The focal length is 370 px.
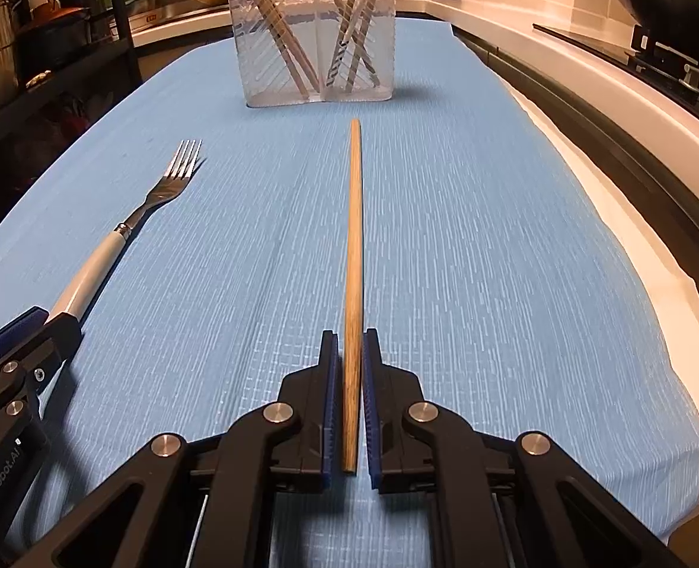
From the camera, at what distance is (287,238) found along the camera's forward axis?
177 millimetres

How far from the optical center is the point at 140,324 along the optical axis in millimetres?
143

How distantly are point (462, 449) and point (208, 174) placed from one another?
224mm

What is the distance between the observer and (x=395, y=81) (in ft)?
1.109

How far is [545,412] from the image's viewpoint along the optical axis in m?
0.110

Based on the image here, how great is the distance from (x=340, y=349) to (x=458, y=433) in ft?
0.223

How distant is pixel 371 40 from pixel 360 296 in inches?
9.64

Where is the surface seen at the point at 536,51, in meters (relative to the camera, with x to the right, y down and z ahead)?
(0.235, -0.282, 0.338)

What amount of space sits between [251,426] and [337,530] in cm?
4.8

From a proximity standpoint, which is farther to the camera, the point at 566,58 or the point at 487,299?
the point at 566,58

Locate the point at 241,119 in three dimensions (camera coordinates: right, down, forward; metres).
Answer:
(-0.095, -0.142, 0.285)

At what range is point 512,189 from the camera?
0.200 meters

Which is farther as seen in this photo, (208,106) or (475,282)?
(208,106)

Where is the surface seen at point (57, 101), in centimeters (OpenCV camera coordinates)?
(-68.6, -40.9, 56.3)

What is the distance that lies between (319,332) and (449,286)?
58 mm

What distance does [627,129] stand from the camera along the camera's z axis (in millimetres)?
229

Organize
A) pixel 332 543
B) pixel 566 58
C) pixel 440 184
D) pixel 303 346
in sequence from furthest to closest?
pixel 566 58
pixel 440 184
pixel 303 346
pixel 332 543

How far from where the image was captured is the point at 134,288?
0.157 metres

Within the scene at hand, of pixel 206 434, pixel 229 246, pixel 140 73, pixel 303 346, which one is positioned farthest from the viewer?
pixel 140 73

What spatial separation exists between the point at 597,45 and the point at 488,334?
1.834 ft

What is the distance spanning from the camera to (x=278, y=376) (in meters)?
0.127

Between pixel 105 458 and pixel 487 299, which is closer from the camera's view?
pixel 105 458

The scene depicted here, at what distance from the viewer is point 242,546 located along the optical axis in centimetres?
4.4
